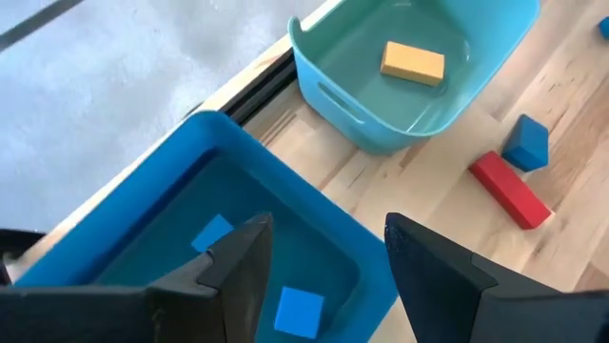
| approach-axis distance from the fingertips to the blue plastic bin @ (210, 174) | 15.8 centimeters |
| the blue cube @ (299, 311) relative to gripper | 1.6 centimeters left, then 11.0 centimeters down, then 7.5 centimeters forward |
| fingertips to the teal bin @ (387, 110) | 6.9 centimeters right, then 1.0 centimeters up, then 21.1 centimeters forward |
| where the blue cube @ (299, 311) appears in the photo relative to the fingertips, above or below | below |
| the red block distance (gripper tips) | 23.7 centimeters |
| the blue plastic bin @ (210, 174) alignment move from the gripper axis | 9.5 centimeters left, then 3.7 centimeters down |
